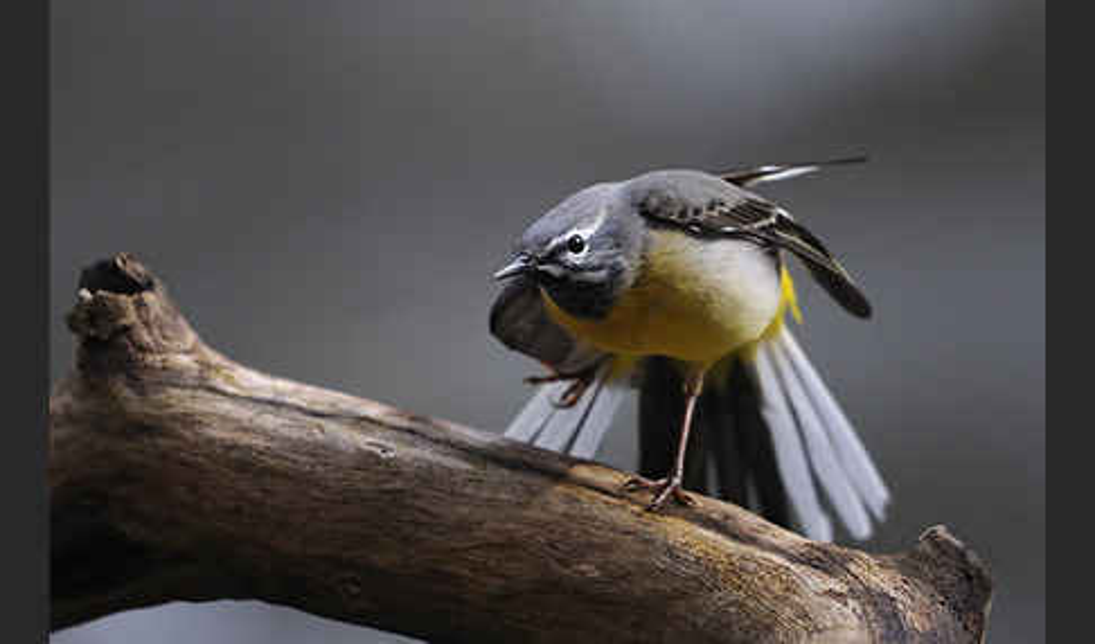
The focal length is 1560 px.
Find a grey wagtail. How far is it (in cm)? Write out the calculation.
Position in the image: (690, 343)
Opposite edges: (550, 212), (870, 523)
Size in pixels = √((870 - 550)² + (523 - 212)²) = 446 px
Actual size ≈ 10.2 cm
Depth = focal length · actual size / size in pixels = 1560 · 10.2 / 446 = 35.7 cm
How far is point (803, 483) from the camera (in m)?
0.39
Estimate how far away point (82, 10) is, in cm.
42.0
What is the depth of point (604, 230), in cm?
32.8
